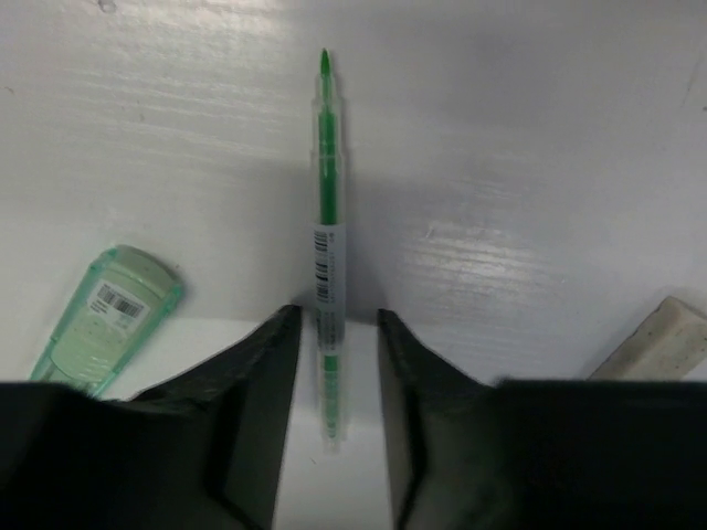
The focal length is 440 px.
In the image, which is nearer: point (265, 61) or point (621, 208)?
point (265, 61)

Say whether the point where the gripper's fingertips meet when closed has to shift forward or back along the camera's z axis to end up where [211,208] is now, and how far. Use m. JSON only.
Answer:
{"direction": "back", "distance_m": 0.018}

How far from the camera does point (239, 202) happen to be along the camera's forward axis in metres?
0.131

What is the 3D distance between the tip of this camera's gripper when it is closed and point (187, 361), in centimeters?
5.8

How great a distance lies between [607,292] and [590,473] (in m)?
0.139

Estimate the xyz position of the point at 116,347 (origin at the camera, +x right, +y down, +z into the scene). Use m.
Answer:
(-0.077, 0.025, 0.140)

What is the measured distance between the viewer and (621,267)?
0.145 meters

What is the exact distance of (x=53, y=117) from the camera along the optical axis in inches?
4.64

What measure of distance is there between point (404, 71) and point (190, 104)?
0.192 ft

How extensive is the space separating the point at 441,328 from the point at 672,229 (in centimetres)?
8.1

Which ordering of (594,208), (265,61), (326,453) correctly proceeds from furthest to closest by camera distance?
(326,453) → (594,208) → (265,61)

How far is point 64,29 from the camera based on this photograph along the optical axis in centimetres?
10.8

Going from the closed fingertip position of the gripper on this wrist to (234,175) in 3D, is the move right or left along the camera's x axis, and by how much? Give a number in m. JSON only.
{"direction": "left", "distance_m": 0.029}

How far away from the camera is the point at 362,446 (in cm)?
18.1

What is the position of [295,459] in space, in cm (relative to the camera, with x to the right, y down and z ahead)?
(-2.5, 8.1, 18.4)

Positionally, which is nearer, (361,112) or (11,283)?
(361,112)

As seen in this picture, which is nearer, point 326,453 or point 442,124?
point 442,124

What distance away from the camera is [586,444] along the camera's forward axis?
1.23 inches

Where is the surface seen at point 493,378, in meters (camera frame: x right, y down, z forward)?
(0.054, 0.042, 0.166)

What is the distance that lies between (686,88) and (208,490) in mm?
152

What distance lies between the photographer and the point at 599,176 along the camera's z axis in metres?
0.130

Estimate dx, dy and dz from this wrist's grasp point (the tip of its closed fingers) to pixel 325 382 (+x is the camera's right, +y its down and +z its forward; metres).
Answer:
(-0.004, 0.026, 0.013)

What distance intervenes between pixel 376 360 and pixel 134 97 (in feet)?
0.373

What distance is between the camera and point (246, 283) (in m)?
0.144

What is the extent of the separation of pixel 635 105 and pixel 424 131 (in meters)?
0.060

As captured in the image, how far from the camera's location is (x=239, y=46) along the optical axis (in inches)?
4.38

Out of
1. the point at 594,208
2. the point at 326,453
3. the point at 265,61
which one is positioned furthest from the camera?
the point at 326,453
